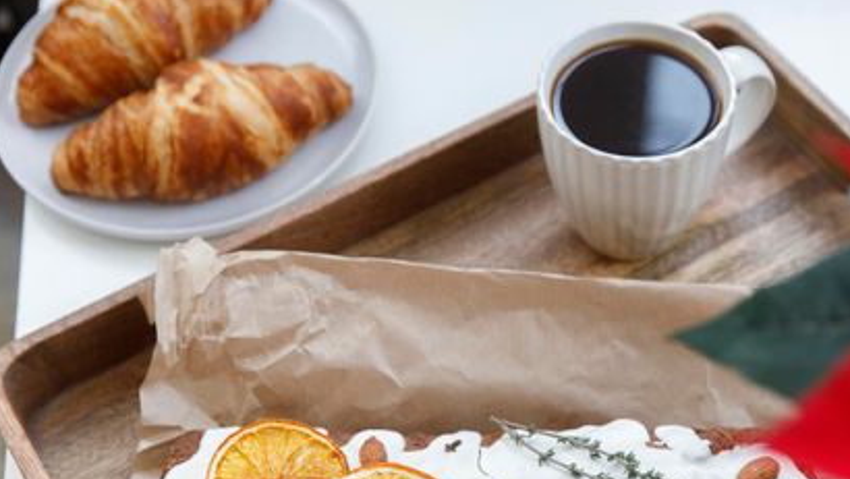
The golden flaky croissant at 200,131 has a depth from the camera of 830 mm.
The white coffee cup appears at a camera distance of 758 mm.
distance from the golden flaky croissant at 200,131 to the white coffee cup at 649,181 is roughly 211 mm
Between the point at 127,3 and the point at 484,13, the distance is 173 mm.
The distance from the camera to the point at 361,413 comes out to 775 mm.
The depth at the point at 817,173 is 846 mm.
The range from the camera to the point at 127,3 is 857 mm.
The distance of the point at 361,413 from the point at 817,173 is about 239 mm.
